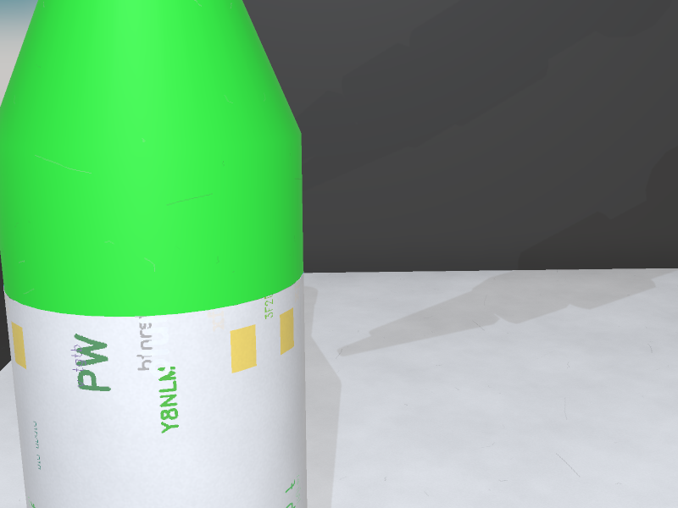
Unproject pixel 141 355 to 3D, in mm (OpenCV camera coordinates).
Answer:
(-43, 22, 176)

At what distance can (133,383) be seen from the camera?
0.177 m

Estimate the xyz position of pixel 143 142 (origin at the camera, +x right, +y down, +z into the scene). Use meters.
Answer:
(-0.041, -0.023, 0.166)

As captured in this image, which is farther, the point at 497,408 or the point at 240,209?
the point at 497,408

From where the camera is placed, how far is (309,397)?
50.0 centimetres

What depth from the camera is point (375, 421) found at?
0.466 m

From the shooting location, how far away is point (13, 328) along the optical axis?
0.189 m

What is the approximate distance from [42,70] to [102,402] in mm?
74

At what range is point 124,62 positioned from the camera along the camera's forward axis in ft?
0.554

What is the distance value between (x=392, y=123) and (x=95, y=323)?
0.616 metres

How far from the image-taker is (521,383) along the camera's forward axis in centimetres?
51.9

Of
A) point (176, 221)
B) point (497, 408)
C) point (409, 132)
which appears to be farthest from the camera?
point (409, 132)

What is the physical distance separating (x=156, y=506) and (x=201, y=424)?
0.87 inches

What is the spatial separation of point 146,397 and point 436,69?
627 millimetres

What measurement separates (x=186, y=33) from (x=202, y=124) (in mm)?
21

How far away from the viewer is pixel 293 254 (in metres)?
0.198

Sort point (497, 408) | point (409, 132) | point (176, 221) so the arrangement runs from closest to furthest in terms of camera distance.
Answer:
point (176, 221)
point (497, 408)
point (409, 132)

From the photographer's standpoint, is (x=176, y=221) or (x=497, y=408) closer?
(x=176, y=221)

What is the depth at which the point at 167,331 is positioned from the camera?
176 mm

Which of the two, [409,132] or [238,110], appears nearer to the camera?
[238,110]

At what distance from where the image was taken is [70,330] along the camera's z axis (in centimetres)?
17.6

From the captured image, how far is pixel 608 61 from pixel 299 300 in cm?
64.5

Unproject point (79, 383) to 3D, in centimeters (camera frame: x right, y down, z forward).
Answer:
(-5.8, 2.9, 17.9)
